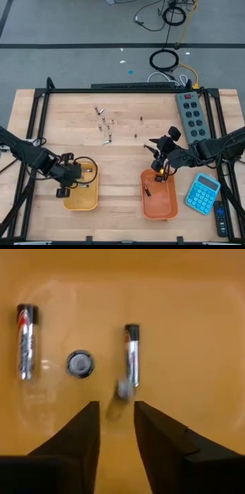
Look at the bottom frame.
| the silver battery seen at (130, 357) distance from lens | 15.7 cm. |
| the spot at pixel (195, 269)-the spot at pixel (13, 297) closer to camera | The spot at pixel (13, 297). |
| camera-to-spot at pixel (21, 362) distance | 13.9 cm. |
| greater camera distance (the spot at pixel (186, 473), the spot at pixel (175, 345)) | The spot at pixel (175, 345). |
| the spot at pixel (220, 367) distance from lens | 17.7 cm. |
